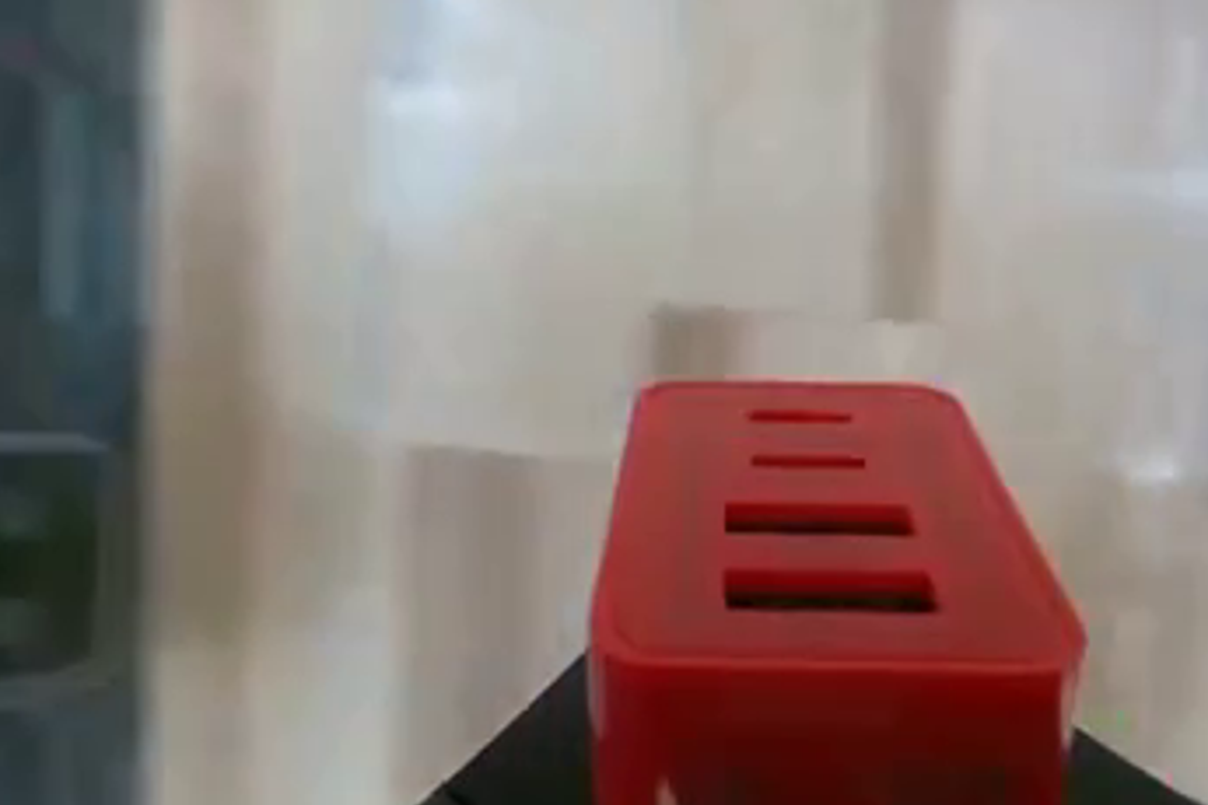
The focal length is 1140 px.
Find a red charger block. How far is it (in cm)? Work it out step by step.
Position in the image: (835, 628)
Opposite edges: (596, 756), (1062, 756)
Size in the image = 1062 - 596 = 466 px
Real size ≈ 2.6 cm
Depth = focal length · real size / size in the image = 1140 · 2.6 / 466 = 6.4 cm
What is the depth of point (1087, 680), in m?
0.175
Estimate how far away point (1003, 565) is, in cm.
7.5
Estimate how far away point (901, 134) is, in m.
0.175
